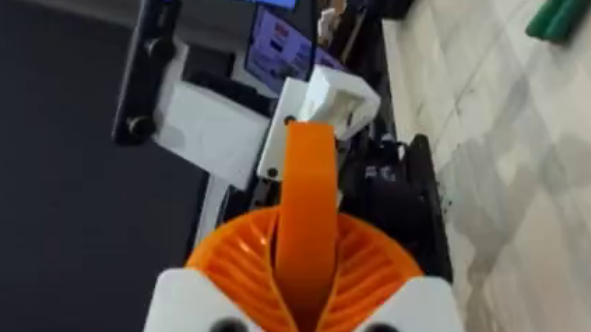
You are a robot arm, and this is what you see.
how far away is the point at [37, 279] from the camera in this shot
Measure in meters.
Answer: Estimated at 2.100m.
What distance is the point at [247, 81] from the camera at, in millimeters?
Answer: Roughly 3151mm.
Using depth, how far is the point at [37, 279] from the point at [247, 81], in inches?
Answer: 64.8in or so.
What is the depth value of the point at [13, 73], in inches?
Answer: Around 108.0in.
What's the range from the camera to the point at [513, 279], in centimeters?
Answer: 37.4cm from the camera.
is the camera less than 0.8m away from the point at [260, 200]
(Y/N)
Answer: Y
